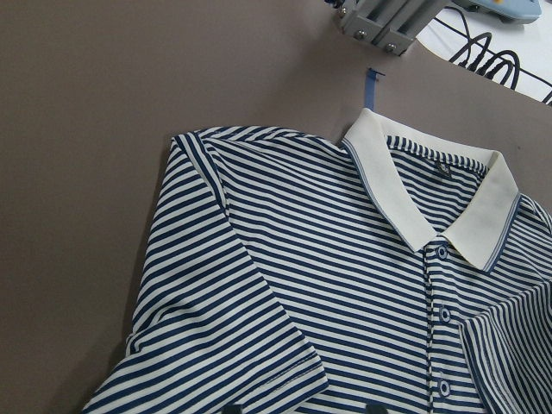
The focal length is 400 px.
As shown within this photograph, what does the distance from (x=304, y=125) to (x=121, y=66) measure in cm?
13.8

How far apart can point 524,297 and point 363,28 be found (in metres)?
0.272

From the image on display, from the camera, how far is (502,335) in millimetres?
315

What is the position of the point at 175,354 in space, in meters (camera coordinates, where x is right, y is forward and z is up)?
(-0.054, 0.214, -0.078)

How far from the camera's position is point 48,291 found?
0.692 feet

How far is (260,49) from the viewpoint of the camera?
324 millimetres

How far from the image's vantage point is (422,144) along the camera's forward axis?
0.345 meters

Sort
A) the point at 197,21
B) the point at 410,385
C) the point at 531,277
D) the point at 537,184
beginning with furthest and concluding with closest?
1. the point at 537,184
2. the point at 531,277
3. the point at 197,21
4. the point at 410,385

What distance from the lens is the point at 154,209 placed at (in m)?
0.249

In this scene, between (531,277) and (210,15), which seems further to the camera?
(531,277)

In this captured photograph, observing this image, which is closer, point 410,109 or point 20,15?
point 20,15

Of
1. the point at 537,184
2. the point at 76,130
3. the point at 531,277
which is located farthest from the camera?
the point at 537,184

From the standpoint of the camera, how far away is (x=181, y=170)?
24.9 centimetres

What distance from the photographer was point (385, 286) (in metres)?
0.287

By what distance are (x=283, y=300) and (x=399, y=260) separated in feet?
0.336

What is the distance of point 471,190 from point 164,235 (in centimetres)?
26.9

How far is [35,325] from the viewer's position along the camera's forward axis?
0.204m

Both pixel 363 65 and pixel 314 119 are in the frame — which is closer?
pixel 314 119

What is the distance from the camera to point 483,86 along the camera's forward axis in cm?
43.0

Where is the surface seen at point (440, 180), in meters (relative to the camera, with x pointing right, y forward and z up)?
(0.141, 0.345, 0.025)

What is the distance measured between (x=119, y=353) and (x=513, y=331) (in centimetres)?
29.5

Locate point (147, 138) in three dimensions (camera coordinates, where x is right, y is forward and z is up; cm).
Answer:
(-8.4, 26.2, 4.6)

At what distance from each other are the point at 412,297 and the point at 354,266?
52 millimetres
